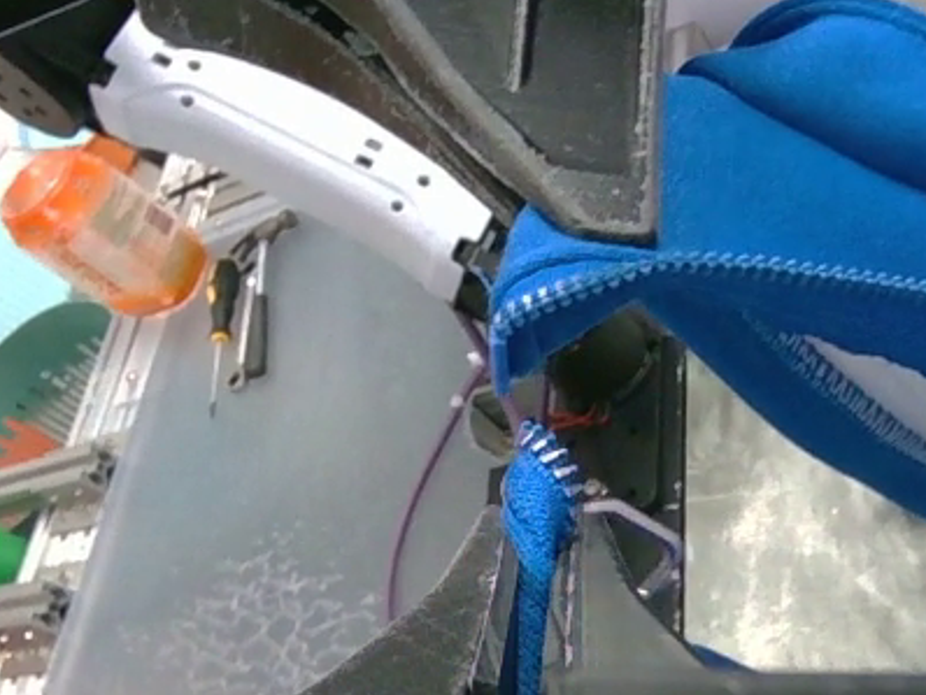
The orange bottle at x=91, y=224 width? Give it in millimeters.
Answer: 98 millimeters
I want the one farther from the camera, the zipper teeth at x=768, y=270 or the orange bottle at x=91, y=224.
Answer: the orange bottle
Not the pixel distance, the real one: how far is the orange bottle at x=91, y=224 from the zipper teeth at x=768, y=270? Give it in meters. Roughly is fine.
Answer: 0.80 meters
